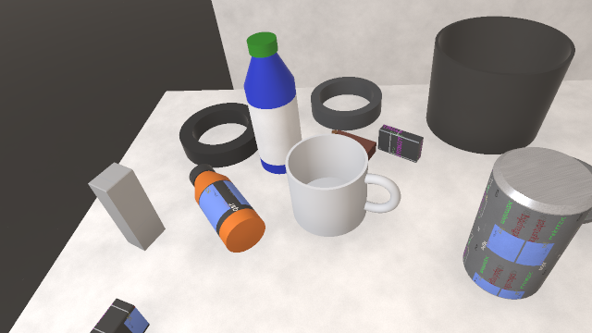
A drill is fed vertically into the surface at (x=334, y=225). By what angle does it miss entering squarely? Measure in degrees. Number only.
90
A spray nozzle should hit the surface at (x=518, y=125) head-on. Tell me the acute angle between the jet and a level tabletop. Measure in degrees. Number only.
2
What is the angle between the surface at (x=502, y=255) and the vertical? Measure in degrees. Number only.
0
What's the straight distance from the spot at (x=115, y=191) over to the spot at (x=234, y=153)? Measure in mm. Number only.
163
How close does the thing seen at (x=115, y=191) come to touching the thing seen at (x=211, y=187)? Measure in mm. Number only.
42
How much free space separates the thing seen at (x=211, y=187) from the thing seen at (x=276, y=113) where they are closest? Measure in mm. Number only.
52
